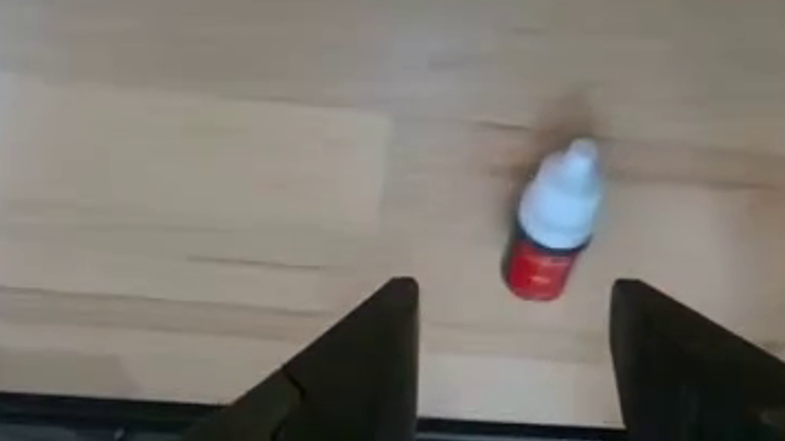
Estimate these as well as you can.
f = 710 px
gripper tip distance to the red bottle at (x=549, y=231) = 0.051m
